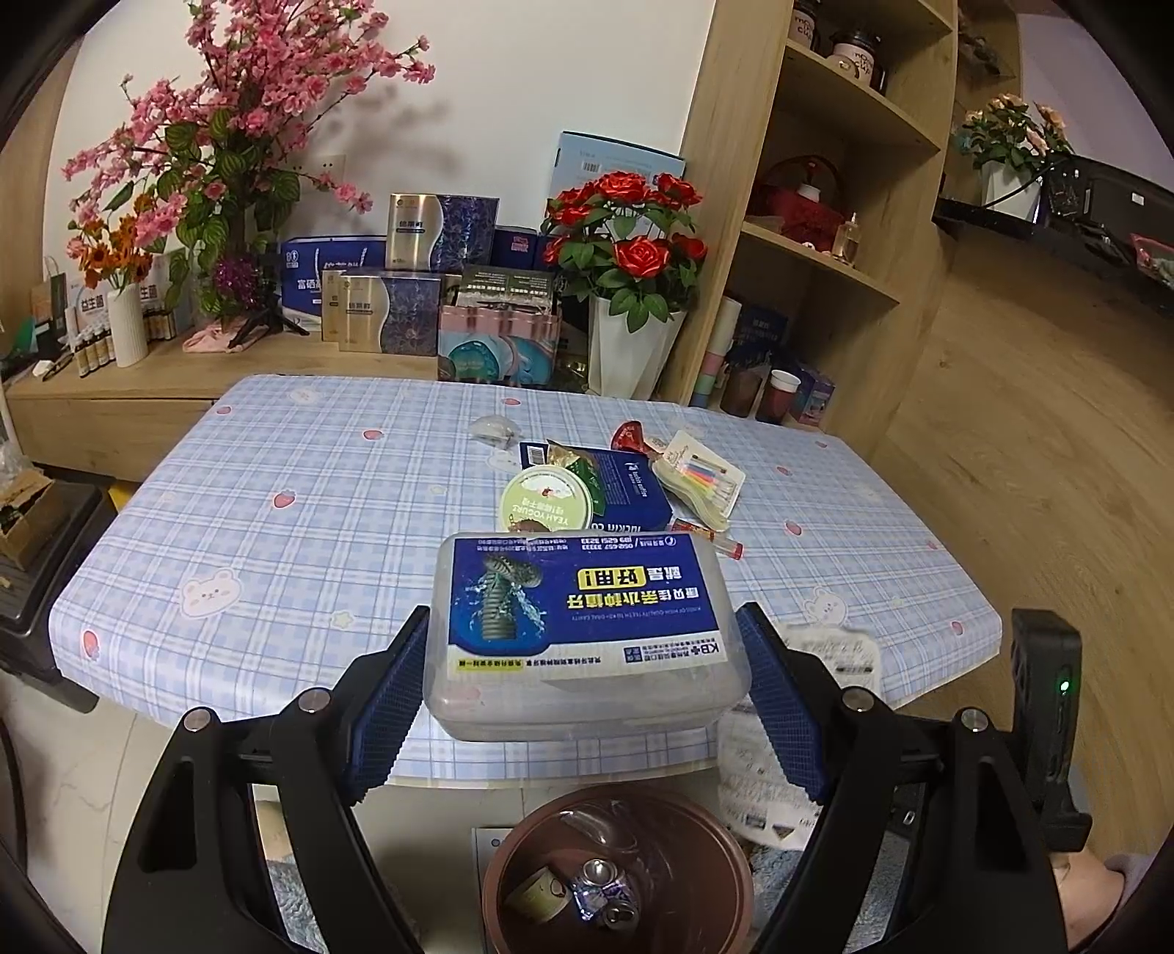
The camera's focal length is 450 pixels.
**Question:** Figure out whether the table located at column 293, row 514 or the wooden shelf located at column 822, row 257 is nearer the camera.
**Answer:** the table

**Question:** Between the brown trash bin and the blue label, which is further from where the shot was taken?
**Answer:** the brown trash bin

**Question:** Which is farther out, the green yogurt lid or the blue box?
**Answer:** the blue box

